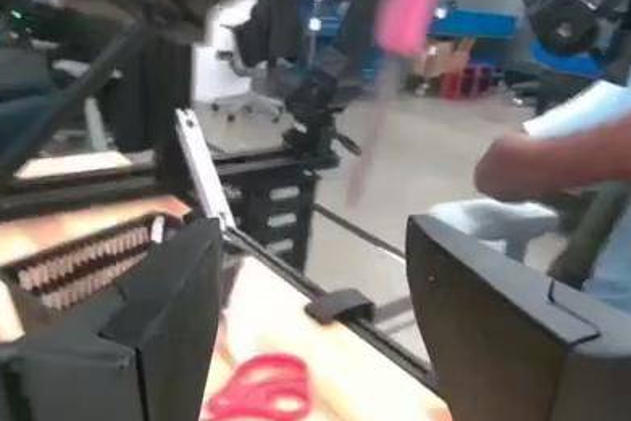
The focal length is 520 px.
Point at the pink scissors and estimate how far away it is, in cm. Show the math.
Pixel: (265, 394)
Opposite edges: (215, 393), (308, 388)
Size in pixels = √((308 − 215)² + (393 − 388)²) = 93 px
Actual size ≈ 6.1 cm
Depth = focal length × actual size / size in pixels = 520 × 6.1 / 93 = 34.1 cm
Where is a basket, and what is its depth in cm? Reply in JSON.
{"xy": [65, 273], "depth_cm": 39.7}
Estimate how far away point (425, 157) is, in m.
3.69
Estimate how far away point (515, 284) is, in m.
0.07
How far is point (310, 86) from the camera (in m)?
0.74
